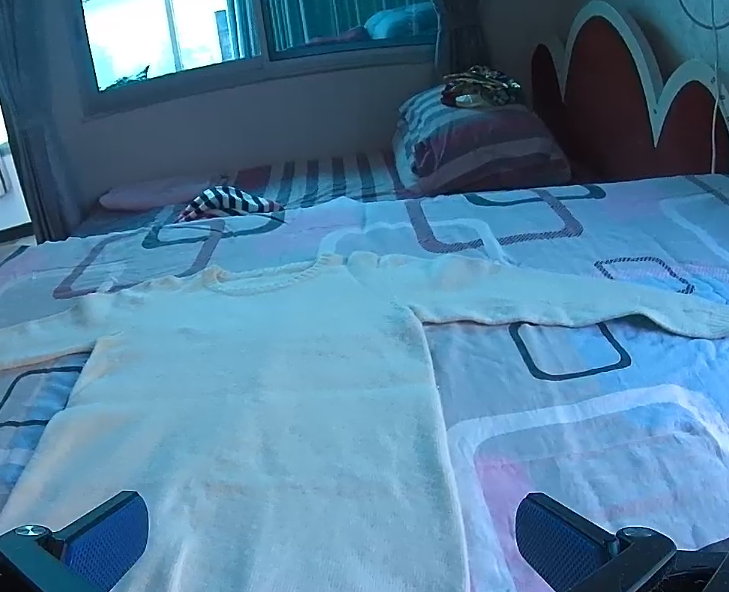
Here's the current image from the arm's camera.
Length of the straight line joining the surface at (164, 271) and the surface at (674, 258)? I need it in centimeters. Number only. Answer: 75
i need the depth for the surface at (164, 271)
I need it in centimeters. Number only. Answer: 82
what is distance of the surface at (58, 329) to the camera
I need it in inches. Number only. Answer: 27
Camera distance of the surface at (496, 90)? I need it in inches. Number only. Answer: 73
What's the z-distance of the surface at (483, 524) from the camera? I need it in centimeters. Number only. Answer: 36
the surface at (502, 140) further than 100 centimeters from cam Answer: yes
